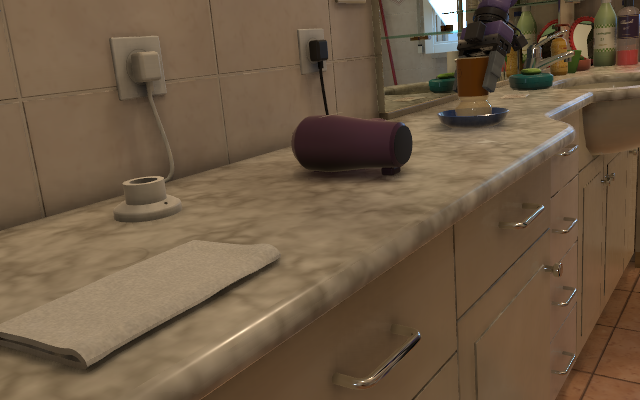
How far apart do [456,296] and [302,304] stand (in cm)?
38.2

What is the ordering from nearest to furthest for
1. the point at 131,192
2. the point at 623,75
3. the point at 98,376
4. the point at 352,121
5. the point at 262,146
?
the point at 98,376 → the point at 131,192 → the point at 352,121 → the point at 262,146 → the point at 623,75

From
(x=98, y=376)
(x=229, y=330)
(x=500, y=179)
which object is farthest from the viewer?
(x=500, y=179)

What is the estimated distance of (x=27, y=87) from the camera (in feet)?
2.412

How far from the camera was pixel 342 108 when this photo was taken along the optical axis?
1297 millimetres

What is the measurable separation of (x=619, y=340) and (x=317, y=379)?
1.853 m

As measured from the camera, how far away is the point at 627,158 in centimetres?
232.4

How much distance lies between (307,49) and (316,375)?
781 millimetres

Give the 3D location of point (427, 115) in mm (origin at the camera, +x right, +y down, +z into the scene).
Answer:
(252, -198, 1440)

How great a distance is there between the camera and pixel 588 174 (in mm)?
1787

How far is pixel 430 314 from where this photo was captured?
0.718 metres

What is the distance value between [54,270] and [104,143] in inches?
12.14

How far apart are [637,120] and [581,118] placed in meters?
0.158

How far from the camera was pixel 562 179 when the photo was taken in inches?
60.80

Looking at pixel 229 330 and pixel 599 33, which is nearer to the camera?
pixel 229 330

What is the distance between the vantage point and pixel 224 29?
0.997 meters

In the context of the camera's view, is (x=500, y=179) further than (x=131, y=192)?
Yes

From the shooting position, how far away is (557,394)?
165.9cm

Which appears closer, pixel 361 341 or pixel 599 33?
pixel 361 341

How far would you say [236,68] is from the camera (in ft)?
3.367

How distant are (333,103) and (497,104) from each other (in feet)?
1.625

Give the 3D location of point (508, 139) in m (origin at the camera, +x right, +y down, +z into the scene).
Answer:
(0.314, -0.101, 1.024)

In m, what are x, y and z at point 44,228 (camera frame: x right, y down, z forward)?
(-0.319, 0.033, 0.711)
